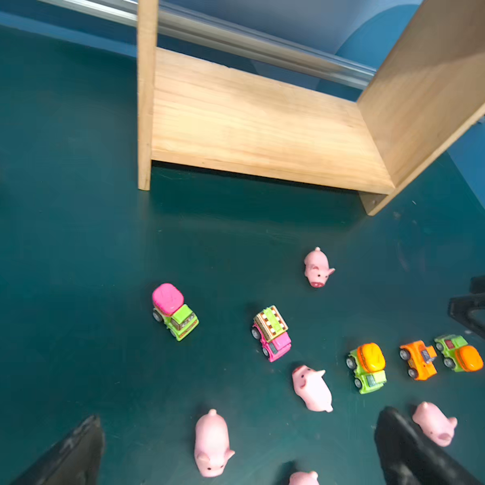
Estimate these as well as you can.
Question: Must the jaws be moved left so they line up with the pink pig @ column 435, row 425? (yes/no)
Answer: no

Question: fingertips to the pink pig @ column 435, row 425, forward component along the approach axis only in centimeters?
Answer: 14.0 cm

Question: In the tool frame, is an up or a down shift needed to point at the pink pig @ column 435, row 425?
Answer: down

